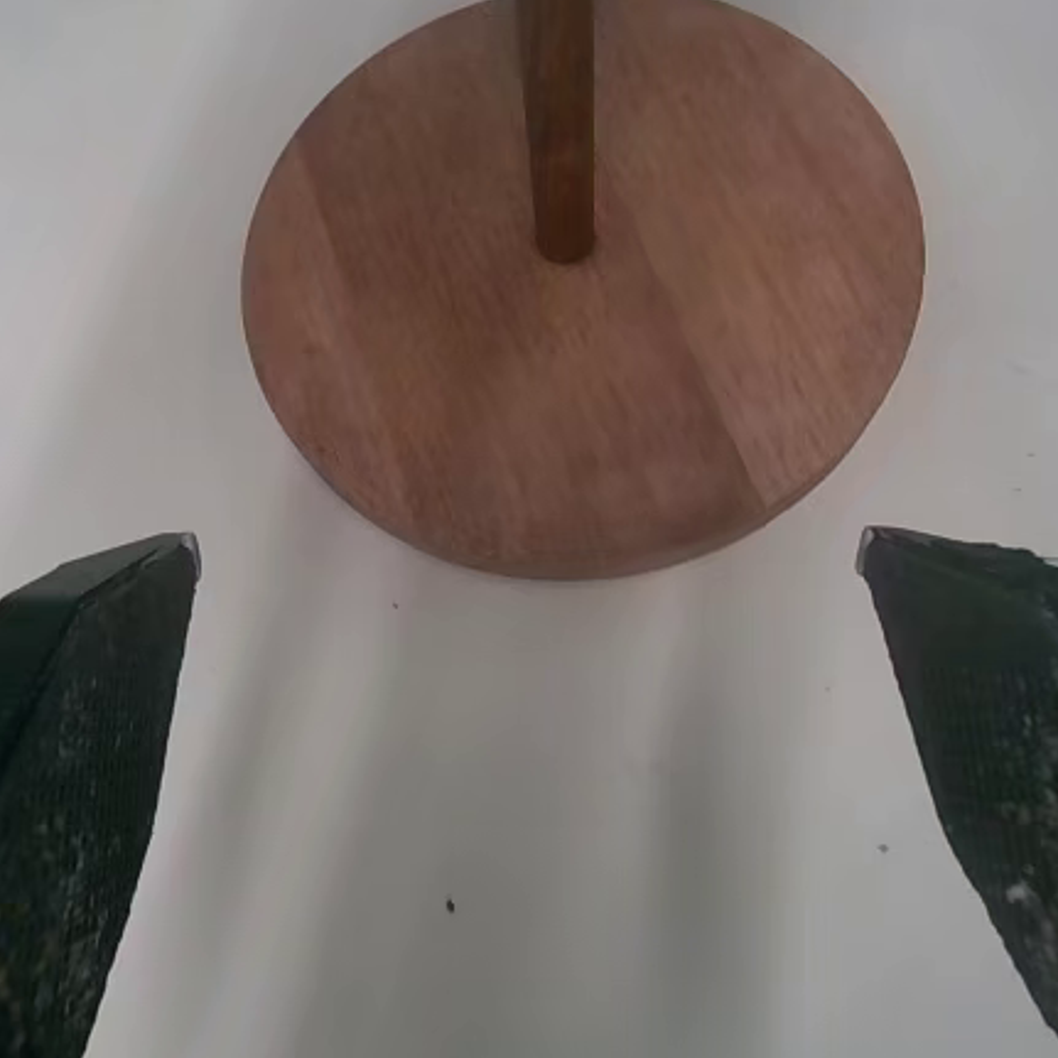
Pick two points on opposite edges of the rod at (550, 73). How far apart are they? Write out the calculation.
Actual size ≈ 1.1 cm
Endpoints: (520, 73), (591, 73)
Size in pixels = 591 − 520 = 71 px
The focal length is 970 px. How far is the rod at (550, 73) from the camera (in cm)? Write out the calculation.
Distance from the camera = focal length × actual size / size in pixels = 970 × 1.1 / 71 = 15.0 cm
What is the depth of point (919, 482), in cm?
18.1
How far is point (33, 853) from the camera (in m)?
0.065
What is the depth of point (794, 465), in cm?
17.6
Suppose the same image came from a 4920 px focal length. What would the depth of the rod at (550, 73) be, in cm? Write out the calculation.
Distance from the camera = focal length × actual size / size in pixels = 4920 × 1.1 / 71 = 76.2 cm
